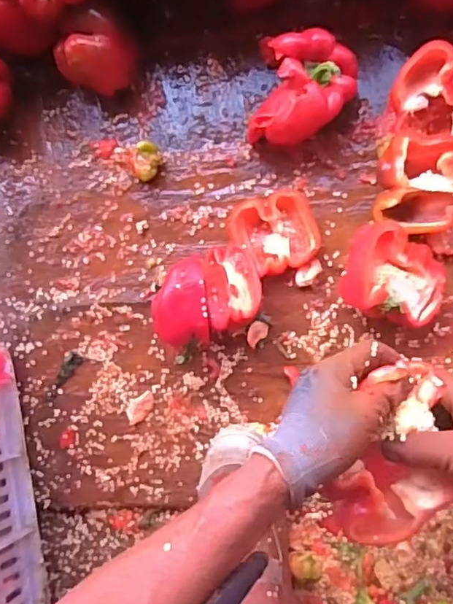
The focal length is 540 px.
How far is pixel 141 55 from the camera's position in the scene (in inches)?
25.12

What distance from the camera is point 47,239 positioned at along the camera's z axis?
2.122 feet

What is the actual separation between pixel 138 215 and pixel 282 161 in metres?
0.170

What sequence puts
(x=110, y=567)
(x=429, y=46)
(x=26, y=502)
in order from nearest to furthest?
(x=110, y=567)
(x=429, y=46)
(x=26, y=502)

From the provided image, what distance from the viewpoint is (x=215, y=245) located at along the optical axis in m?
0.591

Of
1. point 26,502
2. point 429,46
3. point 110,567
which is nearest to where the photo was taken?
point 110,567

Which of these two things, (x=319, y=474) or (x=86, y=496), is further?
(x=86, y=496)

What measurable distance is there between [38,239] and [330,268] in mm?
337

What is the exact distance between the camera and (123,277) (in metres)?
0.620

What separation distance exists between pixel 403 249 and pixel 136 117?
34.2 cm

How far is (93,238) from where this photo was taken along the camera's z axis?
2.085 feet

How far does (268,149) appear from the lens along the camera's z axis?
0.601m

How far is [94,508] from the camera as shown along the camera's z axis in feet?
1.976

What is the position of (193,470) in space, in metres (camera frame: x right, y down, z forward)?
(-0.035, 0.181, 0.577)

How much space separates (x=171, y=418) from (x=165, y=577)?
0.272 meters

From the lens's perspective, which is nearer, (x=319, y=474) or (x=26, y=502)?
(x=319, y=474)

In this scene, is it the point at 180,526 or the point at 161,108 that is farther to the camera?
the point at 161,108

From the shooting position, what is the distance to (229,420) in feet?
1.878

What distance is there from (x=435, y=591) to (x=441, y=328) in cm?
26.2

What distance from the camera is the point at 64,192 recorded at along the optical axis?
652 mm

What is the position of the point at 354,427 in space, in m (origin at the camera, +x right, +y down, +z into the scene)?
(0.087, 0.086, 0.362)

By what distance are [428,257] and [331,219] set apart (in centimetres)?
11.4

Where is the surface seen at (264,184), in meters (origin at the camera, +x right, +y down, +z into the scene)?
(0.042, -0.126, 0.596)
